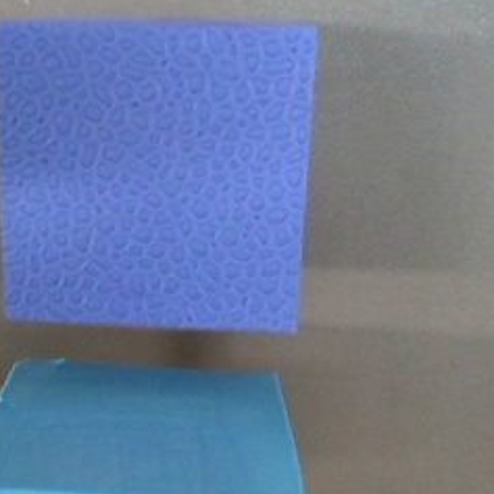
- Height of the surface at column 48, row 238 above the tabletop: 6.1 centimeters
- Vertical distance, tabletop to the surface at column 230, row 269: 6.1 centimeters
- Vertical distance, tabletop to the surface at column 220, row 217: 6.1 centimeters
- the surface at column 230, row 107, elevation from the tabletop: 6.0 centimeters
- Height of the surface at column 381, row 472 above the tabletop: 0.0 centimeters
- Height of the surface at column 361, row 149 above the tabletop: 0.0 centimeters
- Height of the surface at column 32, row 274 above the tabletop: 6.1 centimeters
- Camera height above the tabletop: 21.6 centimeters
